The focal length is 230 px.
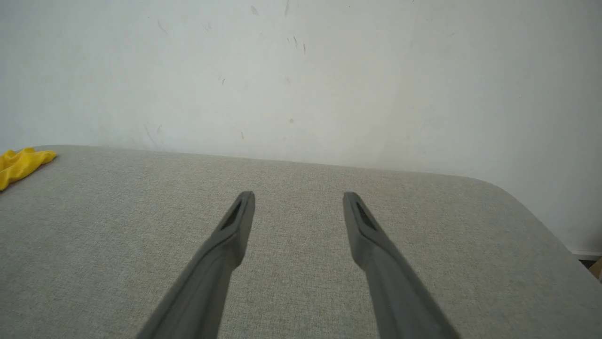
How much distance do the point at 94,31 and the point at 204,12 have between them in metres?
0.274

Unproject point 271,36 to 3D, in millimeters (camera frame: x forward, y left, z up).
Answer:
(450, 53, 257)

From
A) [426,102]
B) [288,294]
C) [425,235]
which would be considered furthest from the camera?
[426,102]

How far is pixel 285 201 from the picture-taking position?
33.4 centimetres

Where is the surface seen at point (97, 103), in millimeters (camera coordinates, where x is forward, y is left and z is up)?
(594, 526, 169)

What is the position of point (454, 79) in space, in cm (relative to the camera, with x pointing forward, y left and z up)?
(44.0, -30.1, 17.0)

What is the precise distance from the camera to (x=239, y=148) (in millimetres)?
601

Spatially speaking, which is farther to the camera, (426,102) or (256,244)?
(426,102)

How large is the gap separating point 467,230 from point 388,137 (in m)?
0.267

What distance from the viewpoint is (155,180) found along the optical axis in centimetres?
37.0

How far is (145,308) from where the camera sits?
201 mm

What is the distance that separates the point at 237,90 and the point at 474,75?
0.478 meters

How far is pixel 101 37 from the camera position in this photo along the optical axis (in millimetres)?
499

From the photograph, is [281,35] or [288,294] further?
[281,35]

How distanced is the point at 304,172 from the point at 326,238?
16.0cm

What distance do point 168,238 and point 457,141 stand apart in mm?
571

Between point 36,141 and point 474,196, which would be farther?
point 36,141

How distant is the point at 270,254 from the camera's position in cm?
25.3

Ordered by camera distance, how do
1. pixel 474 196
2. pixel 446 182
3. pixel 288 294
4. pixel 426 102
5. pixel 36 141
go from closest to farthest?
pixel 288 294 → pixel 474 196 → pixel 446 182 → pixel 426 102 → pixel 36 141

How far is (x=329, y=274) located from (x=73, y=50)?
0.744 meters

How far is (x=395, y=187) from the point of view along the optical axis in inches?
15.25

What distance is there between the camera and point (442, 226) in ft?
1.011

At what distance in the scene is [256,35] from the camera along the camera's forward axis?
454mm
